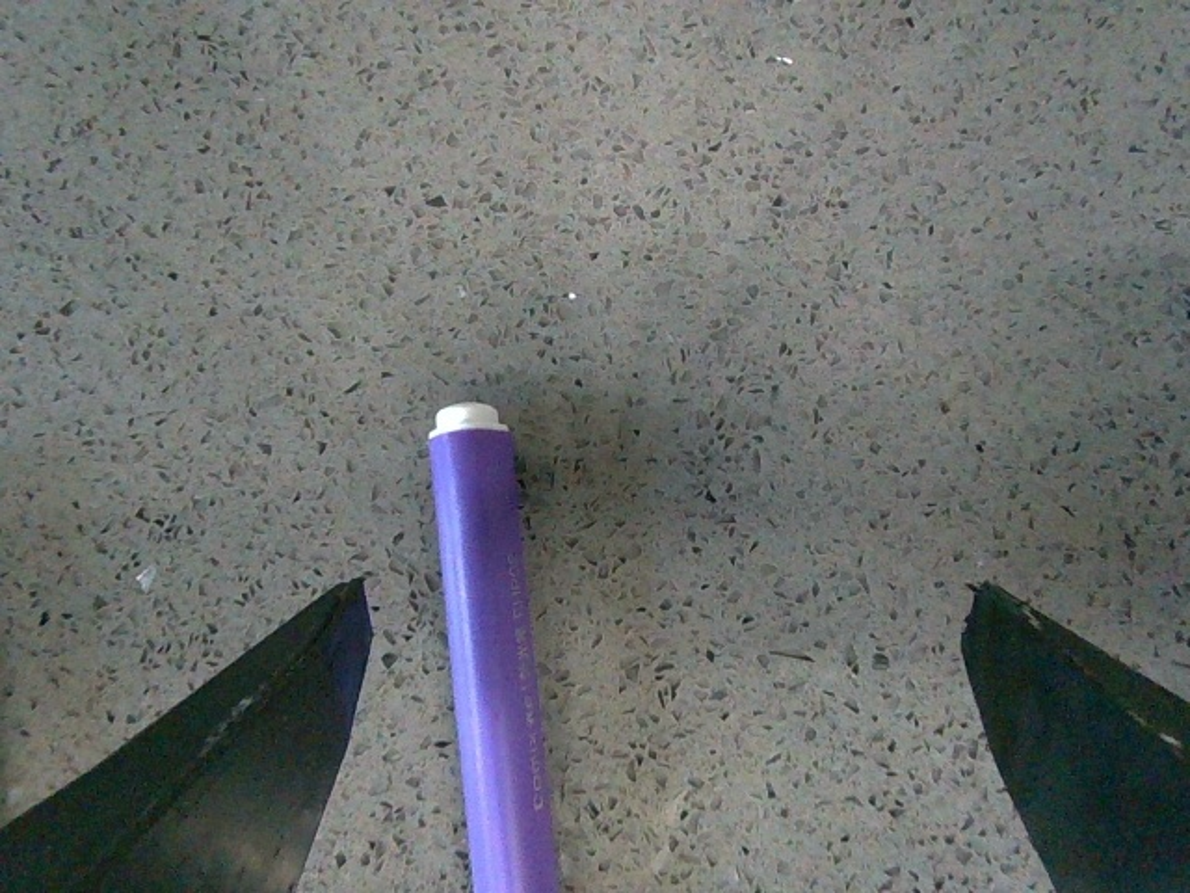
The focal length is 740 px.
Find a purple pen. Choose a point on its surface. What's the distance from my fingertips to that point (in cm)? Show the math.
Where the fingertips would meet: at (660, 613), depth ~ 10.2 cm
Purple pen: at (489, 624), depth ~ 13.5 cm
Forward = object depth - fingertip depth = 13.5 - 10.2 = 3.3 cm
Right of the fingertips ~ -2.8 cm
Down from the fingertips ~ 0.9 cm
Distance = sqrt(forward**2 + right**2 + down**2) = sqrt(3.3**2 + (-2.8)**2 + 0.9**2) = 4.4 cm
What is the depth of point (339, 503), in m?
0.149
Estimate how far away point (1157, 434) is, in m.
0.151
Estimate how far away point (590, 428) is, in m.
0.151
